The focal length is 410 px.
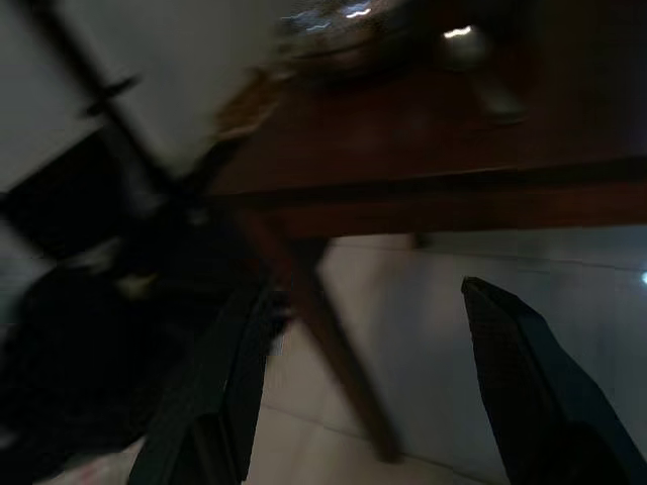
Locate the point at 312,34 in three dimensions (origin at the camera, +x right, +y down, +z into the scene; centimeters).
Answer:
(-1.0, -21.5, 43.6)

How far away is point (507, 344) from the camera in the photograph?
0.09 metres

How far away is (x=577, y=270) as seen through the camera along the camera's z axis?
94.2 centimetres

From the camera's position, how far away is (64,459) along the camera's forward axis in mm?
1015

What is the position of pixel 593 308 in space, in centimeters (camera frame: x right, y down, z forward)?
(57.4, 15.2, 86.5)

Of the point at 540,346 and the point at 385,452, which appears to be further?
the point at 385,452

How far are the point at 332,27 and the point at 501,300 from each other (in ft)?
1.34

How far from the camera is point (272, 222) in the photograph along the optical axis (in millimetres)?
383

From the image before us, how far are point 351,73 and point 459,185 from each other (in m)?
0.22

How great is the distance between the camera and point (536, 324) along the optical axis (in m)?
0.08

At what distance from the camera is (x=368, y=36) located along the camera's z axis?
416 millimetres

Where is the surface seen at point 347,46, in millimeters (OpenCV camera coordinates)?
(26, -197, 425)

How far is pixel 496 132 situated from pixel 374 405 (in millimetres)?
536

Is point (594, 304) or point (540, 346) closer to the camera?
point (540, 346)

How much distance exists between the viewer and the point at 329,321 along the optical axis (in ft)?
1.72

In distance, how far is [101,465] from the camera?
3.082 ft

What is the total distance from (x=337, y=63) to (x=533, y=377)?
0.42m

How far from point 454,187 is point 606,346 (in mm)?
739

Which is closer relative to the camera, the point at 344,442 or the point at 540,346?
the point at 540,346

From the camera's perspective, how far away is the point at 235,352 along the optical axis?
7.9 centimetres

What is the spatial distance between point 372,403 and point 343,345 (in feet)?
0.62
